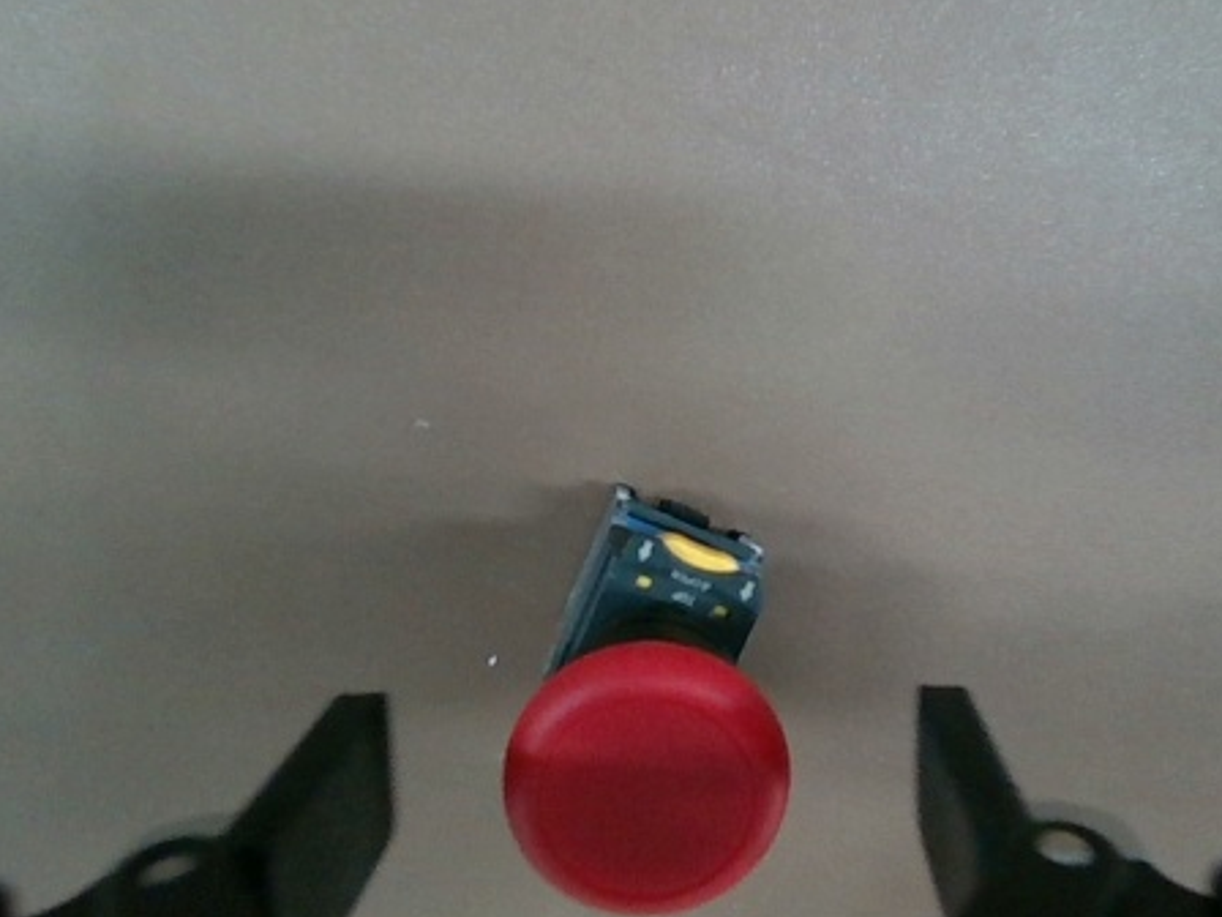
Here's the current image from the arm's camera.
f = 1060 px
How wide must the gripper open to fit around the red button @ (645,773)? About 37 millimeters across.
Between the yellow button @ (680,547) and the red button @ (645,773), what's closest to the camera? the red button
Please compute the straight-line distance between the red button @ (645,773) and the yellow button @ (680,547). approx 43 millimeters
